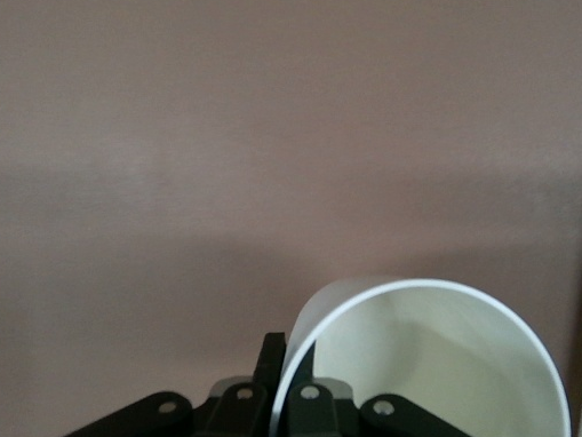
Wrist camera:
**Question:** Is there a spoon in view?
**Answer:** No, there's no spoon in view.

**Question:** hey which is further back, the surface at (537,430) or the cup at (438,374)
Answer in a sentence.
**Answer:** Measured from the camera, the farther of the surface at (537,430) and the cup at (438,374) is the cup at (438,374).

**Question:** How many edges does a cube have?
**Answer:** Twelve edges

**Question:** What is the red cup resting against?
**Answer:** The cup is white rather than red, and the black gripper is at its rim.

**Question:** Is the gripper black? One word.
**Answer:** Yes

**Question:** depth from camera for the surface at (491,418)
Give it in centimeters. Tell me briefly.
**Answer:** The surface at (491,418) is at a depth of 16.5cm.

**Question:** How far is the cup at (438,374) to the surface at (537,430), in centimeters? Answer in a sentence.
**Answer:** The distance separating the cup at (438,374) and the surface at (537,430) is roughly 4.9cm.

